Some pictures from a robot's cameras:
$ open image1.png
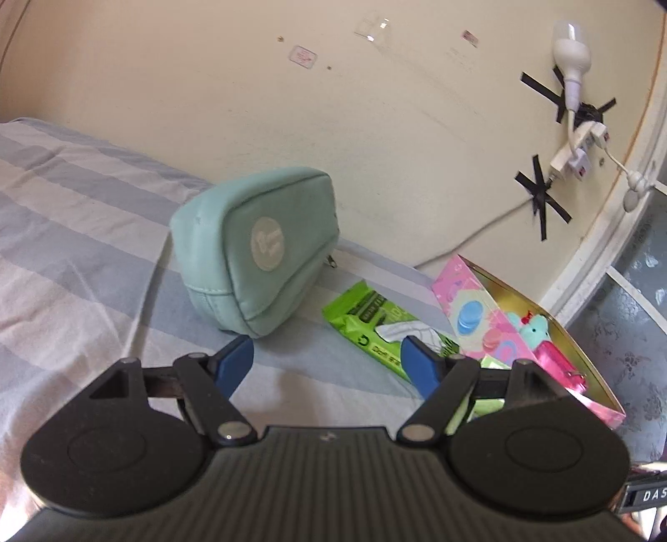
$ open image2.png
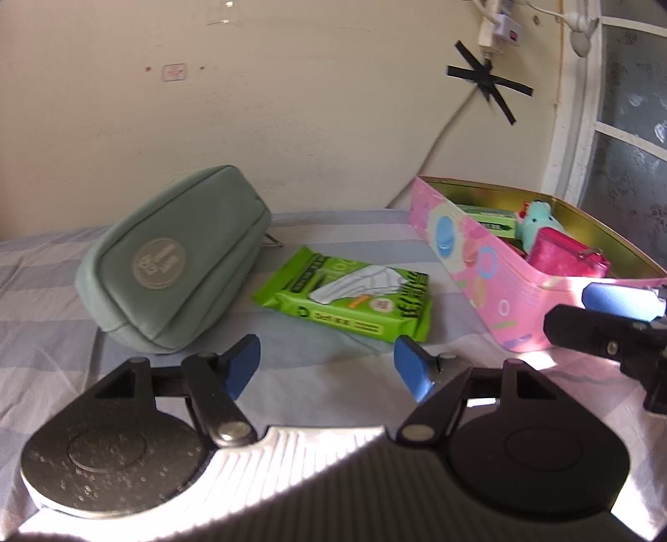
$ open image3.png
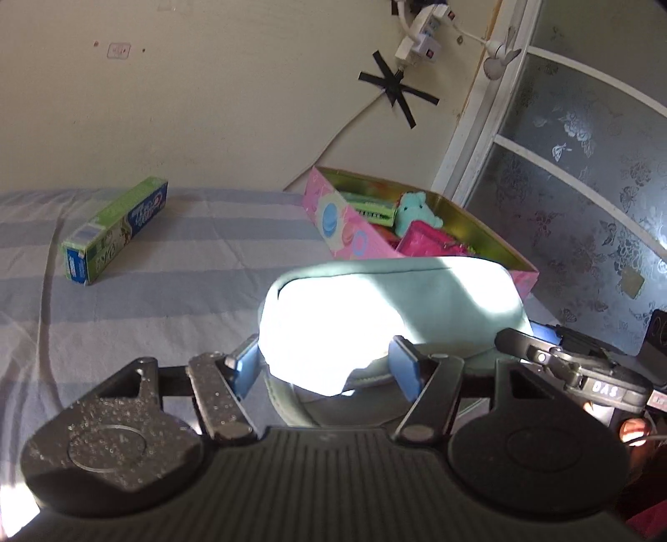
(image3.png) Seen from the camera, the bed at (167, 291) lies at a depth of 0.25 meters.
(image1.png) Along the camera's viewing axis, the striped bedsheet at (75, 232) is 0.18 meters out.
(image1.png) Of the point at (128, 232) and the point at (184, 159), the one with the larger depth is the point at (184, 159).
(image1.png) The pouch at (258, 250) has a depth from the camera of 0.18 meters.
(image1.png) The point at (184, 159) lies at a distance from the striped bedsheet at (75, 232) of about 0.24 meters.
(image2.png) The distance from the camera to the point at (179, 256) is 0.20 meters.
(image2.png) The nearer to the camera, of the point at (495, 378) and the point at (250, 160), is the point at (495, 378).
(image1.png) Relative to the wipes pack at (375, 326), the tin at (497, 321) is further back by 0.06 meters.
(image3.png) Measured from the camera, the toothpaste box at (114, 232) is 0.25 meters away.
